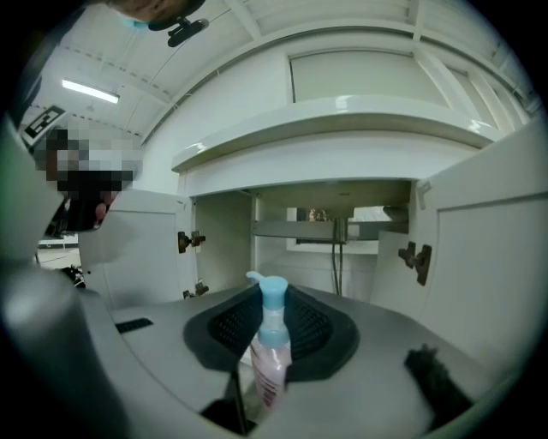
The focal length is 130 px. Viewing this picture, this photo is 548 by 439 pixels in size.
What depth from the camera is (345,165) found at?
187 millimetres

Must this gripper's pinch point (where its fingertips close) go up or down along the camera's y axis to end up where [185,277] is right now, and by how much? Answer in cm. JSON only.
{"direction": "down", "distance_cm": 11.6}

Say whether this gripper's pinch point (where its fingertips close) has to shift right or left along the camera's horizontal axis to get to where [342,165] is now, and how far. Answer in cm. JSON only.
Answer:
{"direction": "right", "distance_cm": 11.4}

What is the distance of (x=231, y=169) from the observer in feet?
0.889

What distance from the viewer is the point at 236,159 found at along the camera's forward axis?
0.266m

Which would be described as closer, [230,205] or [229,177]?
[229,177]

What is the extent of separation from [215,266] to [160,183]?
188.7cm

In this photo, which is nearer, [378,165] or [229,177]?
[378,165]

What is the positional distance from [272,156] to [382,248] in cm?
39.6

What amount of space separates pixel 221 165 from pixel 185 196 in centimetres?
14.7

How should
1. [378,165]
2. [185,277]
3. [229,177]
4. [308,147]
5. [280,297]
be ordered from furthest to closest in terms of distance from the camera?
[185,277] > [229,177] > [308,147] > [378,165] > [280,297]

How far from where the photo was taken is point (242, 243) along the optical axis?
0.633 metres

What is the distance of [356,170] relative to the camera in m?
0.181

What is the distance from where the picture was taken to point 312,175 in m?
0.208

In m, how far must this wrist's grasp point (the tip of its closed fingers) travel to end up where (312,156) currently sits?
0.204

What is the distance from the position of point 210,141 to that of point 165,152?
7.031ft

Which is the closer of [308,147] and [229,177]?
[308,147]

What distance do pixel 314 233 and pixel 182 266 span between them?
1.764 ft

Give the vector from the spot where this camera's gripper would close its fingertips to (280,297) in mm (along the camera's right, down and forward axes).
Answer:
(10, 11, -10)

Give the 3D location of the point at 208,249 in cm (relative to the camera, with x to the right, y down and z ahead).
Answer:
(-24.6, 10.5, 43.0)

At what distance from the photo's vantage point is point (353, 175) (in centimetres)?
18.3

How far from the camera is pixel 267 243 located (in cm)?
73.1

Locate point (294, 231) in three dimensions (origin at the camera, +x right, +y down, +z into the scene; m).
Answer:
(0.087, 0.055, 0.638)

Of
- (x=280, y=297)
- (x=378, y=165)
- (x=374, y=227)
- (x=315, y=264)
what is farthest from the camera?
(x=315, y=264)

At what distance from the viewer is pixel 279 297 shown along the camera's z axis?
3.80 inches

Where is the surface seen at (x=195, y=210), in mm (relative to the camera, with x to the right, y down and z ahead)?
(-262, -31, 378)

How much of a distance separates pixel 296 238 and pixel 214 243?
378mm
